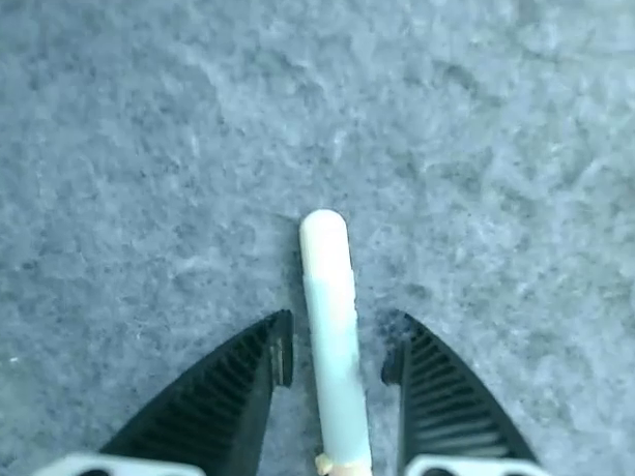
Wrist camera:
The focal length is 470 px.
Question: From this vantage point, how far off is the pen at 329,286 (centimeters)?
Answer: 11.1 cm

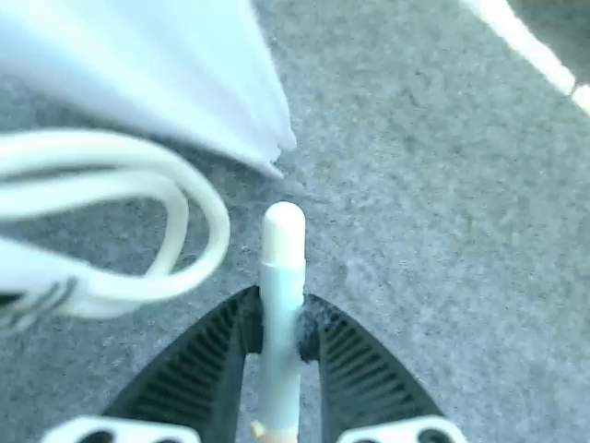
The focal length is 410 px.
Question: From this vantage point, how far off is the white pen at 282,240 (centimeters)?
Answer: 11.4 cm

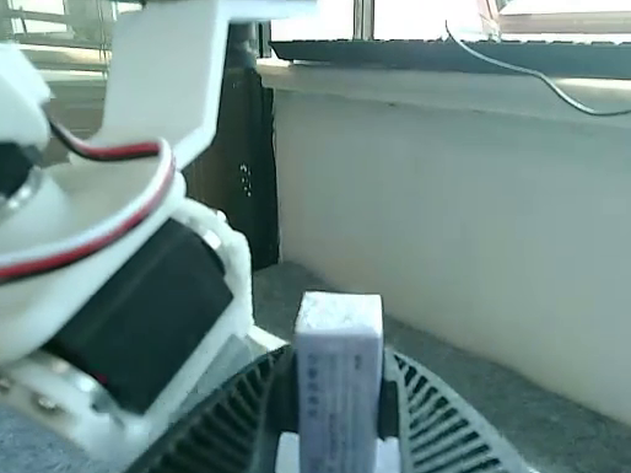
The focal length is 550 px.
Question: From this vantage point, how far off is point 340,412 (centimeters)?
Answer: 11.6 cm

